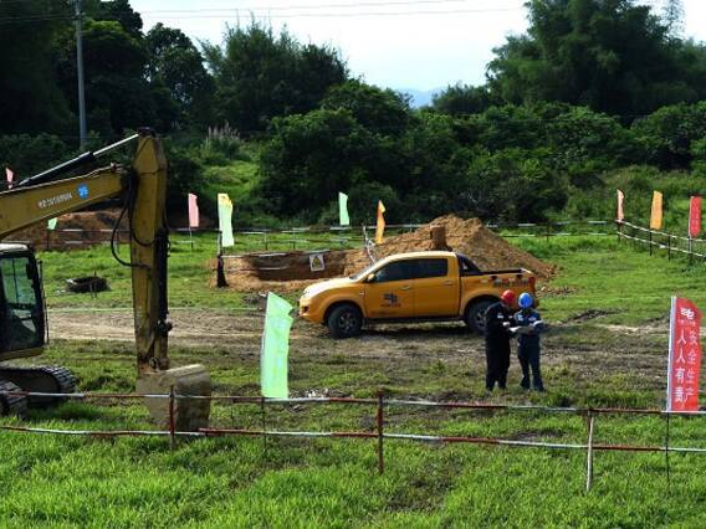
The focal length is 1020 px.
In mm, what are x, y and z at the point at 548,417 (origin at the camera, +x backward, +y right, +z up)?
(-12682, 2430, -1906)

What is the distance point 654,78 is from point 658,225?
48.2 metres

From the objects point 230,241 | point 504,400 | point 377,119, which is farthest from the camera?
point 377,119

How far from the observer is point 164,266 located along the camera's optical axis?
12820mm

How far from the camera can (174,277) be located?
31606mm

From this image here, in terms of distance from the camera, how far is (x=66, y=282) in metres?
30.2

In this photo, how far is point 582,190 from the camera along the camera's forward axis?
168ft

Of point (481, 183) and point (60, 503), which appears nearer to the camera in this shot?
point (60, 503)

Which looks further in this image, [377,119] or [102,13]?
[102,13]

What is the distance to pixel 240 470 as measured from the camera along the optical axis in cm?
1069

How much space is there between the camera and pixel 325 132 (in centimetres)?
4793

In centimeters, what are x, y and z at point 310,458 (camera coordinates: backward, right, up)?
(-1109, -46, -210)

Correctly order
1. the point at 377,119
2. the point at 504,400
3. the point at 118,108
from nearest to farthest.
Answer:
the point at 504,400
the point at 377,119
the point at 118,108

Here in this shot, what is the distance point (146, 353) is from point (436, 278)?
936 cm

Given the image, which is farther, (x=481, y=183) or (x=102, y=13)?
(x=102, y=13)

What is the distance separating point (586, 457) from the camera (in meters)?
10.8

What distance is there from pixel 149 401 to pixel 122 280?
1976 cm

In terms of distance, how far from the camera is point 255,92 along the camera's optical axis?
2844 inches

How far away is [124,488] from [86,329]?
43.9 feet

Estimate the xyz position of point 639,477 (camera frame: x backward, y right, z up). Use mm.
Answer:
(-10167, 2855, -2125)

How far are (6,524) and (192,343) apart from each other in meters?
11.4

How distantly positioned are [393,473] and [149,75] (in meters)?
69.9

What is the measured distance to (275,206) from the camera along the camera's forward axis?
163ft
